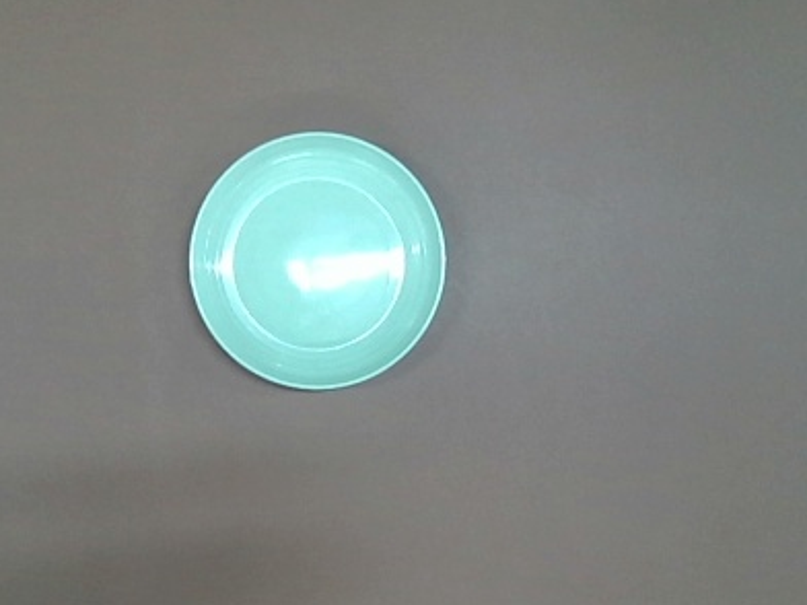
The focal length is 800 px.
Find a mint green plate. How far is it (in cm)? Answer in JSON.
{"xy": [316, 247], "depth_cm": 63.7}
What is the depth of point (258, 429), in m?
0.649
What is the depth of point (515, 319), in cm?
64.5
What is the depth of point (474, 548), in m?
0.655
